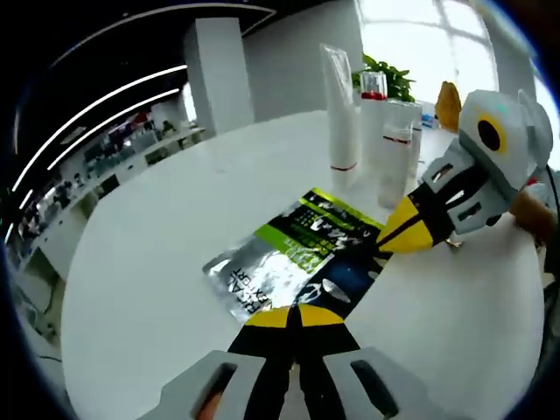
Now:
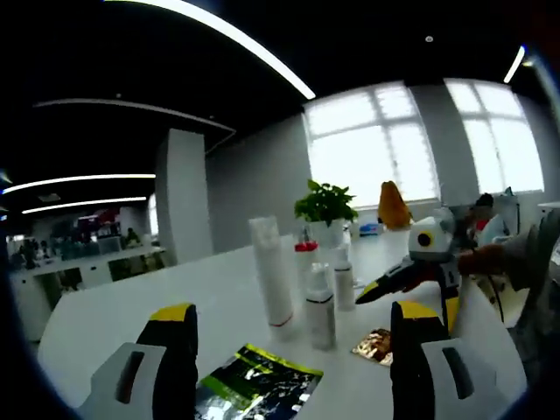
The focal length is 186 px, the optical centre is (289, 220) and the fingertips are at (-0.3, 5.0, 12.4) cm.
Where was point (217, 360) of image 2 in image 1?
[274, 210]
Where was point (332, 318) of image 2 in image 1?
[406, 170]
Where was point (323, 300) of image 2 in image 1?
[402, 140]
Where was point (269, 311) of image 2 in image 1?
[336, 152]
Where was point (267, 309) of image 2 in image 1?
[333, 149]
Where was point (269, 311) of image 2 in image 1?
[335, 151]
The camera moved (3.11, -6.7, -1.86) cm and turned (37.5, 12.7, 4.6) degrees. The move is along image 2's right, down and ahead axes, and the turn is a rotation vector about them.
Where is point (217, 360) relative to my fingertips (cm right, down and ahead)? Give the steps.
In image 1: (274, 210)
Lens distortion: too large to triangulate
Estimated depth ~ 19.1 cm
Right of the camera ~ -10.0 cm
Down from the camera ~ 19.4 cm
Offset = (right, down, depth) - fingertips = (-10.0, 19.4, 19.1) - (-0.3, 5.0, 12.4) = (-9.7, 14.4, 6.7) cm
Between the fingers? no
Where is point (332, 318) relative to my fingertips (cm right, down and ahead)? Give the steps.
In image 1: (406, 170)
Lens distortion: too large to triangulate
Estimated depth ~ 21.2 cm
Right of the camera ~ 5.7 cm
Down from the camera ~ 12.5 cm
Offset = (right, down, depth) - fingertips = (5.7, 12.5, 21.2) - (-0.3, 5.0, 12.4) = (6.0, 7.5, 8.8) cm
Between the fingers? no
